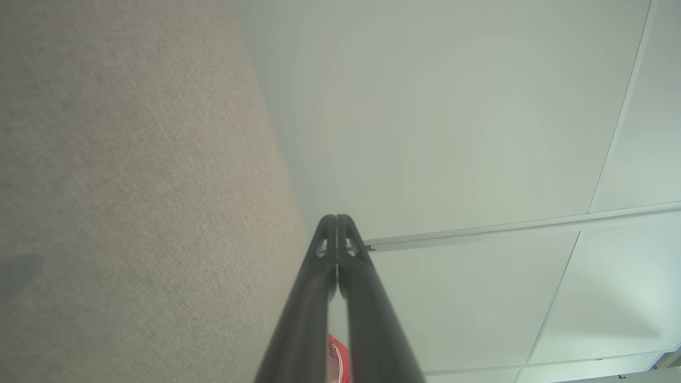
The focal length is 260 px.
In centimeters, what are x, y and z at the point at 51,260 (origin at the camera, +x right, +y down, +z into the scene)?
(-13.2, 2.6, 11.2)

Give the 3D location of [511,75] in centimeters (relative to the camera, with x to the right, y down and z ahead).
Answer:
(36.2, -27.1, 54.0)

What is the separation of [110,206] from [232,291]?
12.5 cm

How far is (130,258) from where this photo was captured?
0.485 ft

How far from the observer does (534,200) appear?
2.236ft

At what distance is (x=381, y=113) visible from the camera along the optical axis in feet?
1.954

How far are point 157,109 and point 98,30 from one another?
5.1cm

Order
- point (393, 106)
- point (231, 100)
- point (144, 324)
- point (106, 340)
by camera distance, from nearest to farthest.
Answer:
1. point (106, 340)
2. point (144, 324)
3. point (231, 100)
4. point (393, 106)

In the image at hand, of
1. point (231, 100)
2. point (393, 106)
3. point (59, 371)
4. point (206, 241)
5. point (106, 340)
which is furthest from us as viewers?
point (393, 106)

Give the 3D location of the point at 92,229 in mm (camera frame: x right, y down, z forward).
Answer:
(-128, 13, 129)

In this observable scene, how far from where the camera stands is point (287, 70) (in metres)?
0.548

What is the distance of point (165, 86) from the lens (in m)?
0.186

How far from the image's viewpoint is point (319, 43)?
20.46 inches

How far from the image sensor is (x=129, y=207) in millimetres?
150

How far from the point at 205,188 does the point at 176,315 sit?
9.8cm

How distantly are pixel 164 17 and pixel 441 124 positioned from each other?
1.813 ft

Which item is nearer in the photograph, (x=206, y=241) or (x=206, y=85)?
(x=206, y=241)

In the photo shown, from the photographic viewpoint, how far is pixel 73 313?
0.118m

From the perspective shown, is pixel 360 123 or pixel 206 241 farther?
pixel 360 123

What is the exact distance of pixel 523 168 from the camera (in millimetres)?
644

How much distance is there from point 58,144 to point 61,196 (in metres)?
0.025

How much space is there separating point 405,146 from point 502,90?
0.773 feet

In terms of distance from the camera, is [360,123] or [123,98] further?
[360,123]
